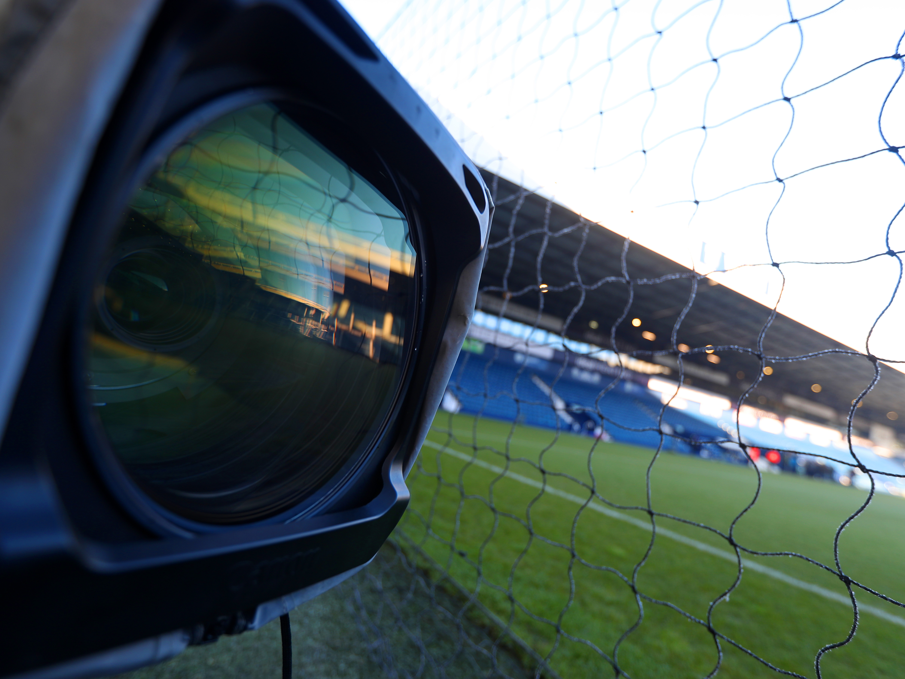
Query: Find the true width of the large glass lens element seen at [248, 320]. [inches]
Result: I'd put it at 7.7 inches.
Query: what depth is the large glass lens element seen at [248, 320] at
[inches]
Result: The camera is 9.8 inches from the large glass lens element seen at [248, 320].
